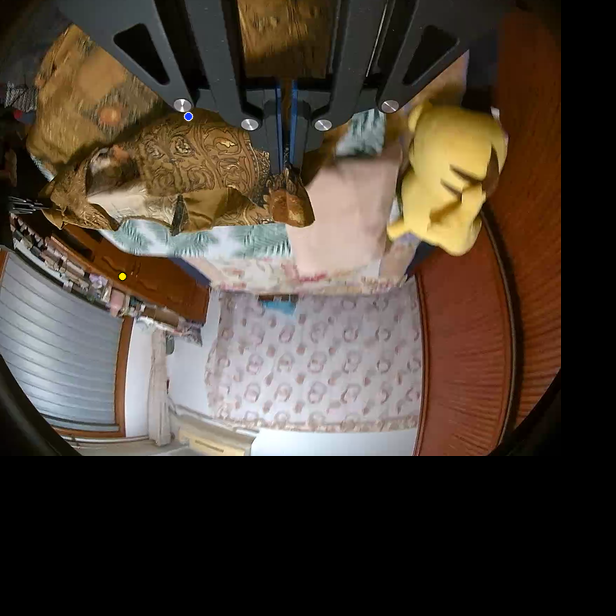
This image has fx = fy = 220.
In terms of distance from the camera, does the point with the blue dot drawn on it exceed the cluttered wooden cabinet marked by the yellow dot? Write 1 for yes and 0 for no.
0
